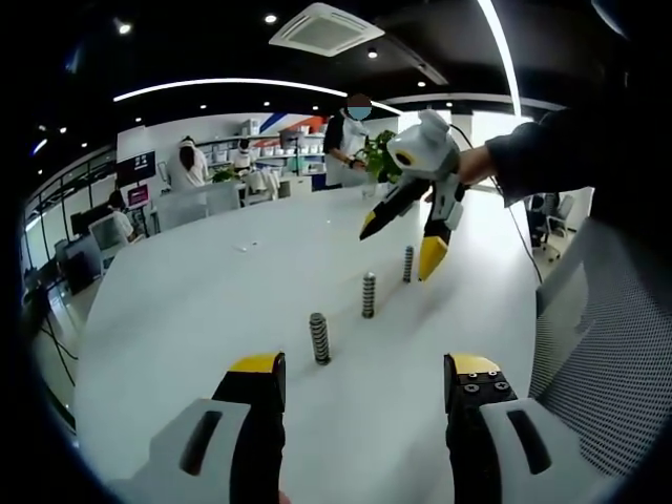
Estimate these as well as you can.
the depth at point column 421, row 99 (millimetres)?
Somewhere near 3502 millimetres.
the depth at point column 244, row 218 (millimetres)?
Somewhere near 777 millimetres.
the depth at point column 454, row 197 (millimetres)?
Somewhere near 238 millimetres.
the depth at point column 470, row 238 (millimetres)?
Somewhere near 540 millimetres.
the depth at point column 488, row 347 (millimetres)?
Somewhere near 204 millimetres.
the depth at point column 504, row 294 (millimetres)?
Somewhere near 296 millimetres.
